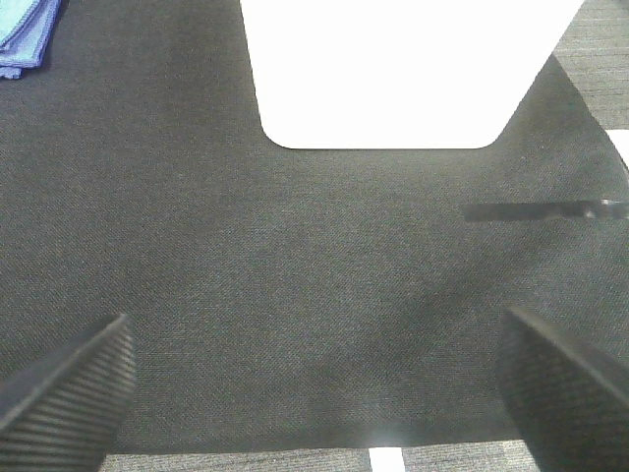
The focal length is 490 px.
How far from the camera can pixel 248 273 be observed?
0.36 meters

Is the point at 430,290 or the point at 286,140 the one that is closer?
the point at 430,290

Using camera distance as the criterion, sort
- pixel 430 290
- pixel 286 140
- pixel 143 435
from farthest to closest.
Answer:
pixel 286 140 → pixel 430 290 → pixel 143 435

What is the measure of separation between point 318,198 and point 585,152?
9.71 inches

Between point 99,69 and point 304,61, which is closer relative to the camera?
point 304,61

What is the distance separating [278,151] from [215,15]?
0.22m

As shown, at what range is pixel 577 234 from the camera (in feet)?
1.29

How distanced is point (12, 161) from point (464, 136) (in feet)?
1.27

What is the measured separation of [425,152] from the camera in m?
0.44

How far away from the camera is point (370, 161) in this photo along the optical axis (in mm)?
434

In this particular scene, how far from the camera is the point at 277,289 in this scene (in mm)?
359

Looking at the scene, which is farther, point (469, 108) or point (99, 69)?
point (99, 69)

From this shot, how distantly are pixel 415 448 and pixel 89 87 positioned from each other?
0.42m

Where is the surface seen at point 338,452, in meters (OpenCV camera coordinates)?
(0.015, 0.142, 0.302)

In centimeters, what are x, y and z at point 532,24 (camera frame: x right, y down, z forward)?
(14.0, -12.6, 32.1)

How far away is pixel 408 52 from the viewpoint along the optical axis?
34.4 centimetres

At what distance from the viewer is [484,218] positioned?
401 millimetres

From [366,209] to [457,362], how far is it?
0.449 feet

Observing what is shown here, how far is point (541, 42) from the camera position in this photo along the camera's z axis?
0.33m

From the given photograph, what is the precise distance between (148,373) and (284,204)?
0.16 metres

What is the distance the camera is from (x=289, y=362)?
1.077 feet

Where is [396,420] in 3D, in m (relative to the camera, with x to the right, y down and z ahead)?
(0.051, 0.126, 0.310)

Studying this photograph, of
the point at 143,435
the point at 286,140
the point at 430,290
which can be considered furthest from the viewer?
the point at 286,140
